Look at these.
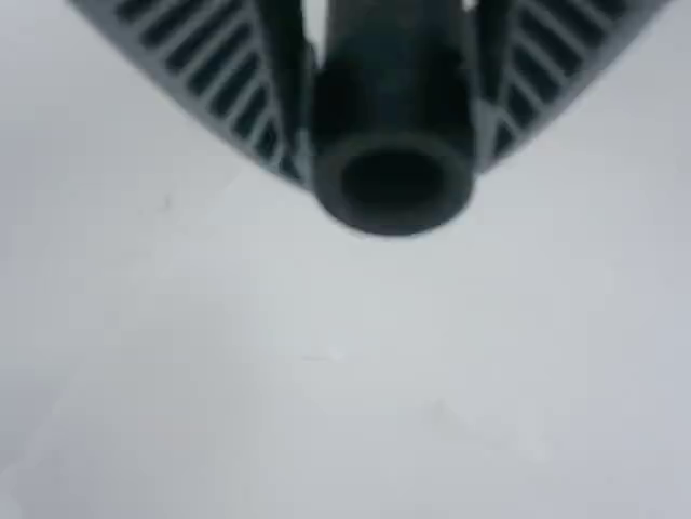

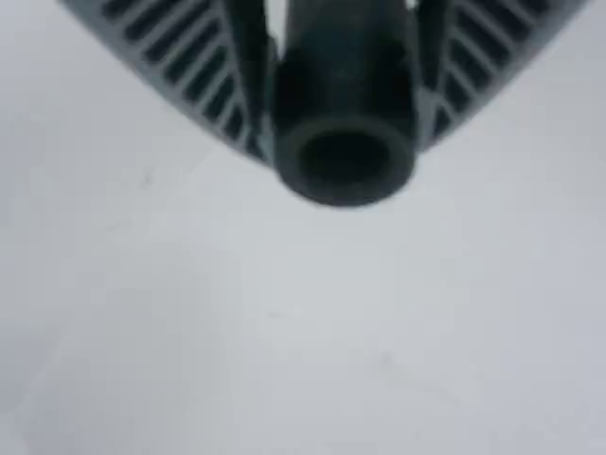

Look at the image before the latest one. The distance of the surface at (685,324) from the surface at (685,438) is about 7 cm.
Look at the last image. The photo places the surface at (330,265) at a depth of 19 cm.
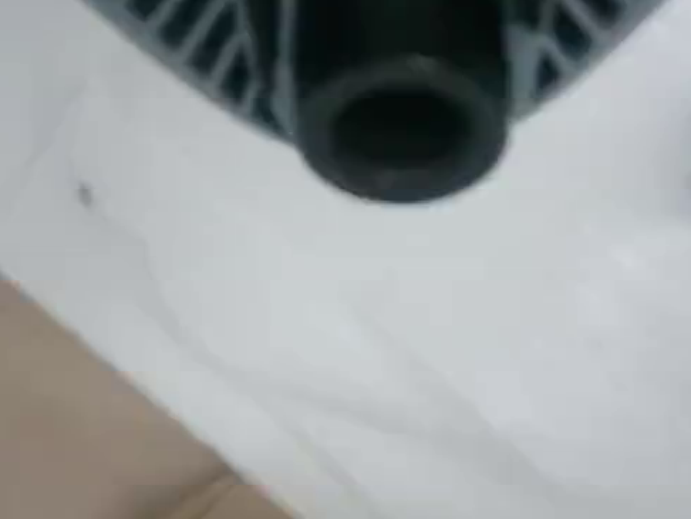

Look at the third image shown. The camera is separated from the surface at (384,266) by 36 cm.
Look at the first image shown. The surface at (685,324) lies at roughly 18 cm from the camera.
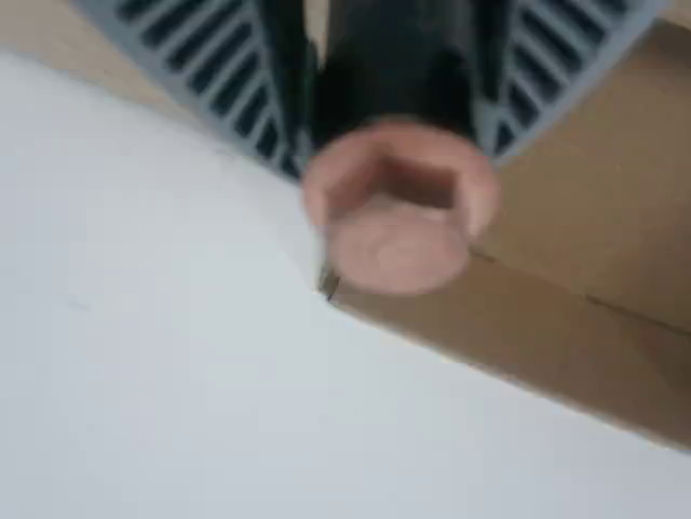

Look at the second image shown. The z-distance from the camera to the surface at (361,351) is 22 cm.
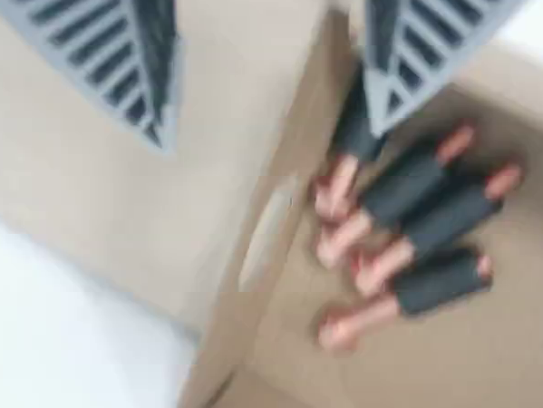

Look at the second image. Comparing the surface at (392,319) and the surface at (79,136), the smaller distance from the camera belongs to the surface at (79,136).
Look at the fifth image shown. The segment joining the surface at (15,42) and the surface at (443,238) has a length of 24 cm.
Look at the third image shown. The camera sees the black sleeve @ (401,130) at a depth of 8 cm.
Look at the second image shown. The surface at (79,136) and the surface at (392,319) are 16 cm apart.
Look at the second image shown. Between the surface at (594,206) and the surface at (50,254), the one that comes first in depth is the surface at (594,206).
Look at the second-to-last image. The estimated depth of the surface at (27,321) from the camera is 38 cm.
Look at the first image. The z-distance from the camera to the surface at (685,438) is 22 cm.
